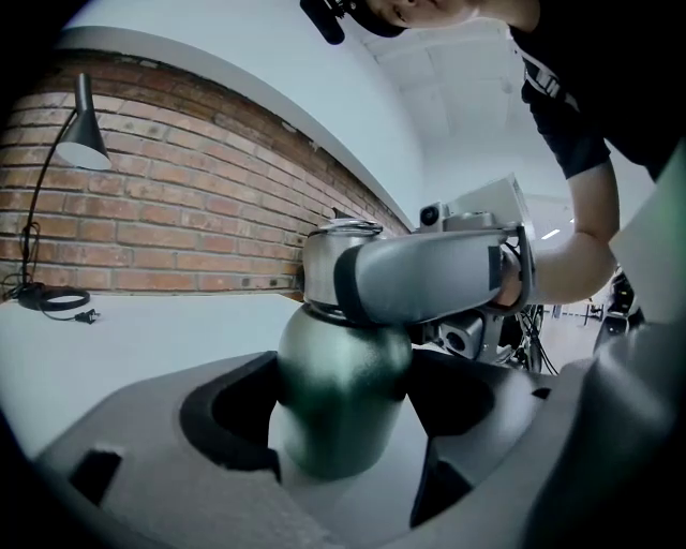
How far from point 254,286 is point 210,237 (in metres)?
0.22

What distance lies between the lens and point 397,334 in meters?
0.09

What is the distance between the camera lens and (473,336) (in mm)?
90

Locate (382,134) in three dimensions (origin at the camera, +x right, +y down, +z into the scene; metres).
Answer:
(0.279, -0.993, 0.928)

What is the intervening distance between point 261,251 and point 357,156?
66.1cm

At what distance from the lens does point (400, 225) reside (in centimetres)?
171.8

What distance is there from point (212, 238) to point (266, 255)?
0.641ft

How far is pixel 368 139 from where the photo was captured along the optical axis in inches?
31.04

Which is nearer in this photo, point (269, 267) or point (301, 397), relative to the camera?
point (301, 397)

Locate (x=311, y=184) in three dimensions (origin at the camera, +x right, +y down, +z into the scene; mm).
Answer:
(-146, -412, 690)

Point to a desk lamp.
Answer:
[80, 141]

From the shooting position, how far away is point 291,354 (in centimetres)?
8.5

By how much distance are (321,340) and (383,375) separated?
39 mm

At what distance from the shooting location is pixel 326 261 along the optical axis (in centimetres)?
8.4

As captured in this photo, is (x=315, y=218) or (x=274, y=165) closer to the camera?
(x=274, y=165)

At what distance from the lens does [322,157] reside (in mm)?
713

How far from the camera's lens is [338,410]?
7.1 cm

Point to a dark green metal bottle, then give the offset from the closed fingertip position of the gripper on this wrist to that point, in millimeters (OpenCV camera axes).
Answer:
(344, 397), offset (-7, 11, -38)

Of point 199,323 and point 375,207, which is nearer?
point 199,323
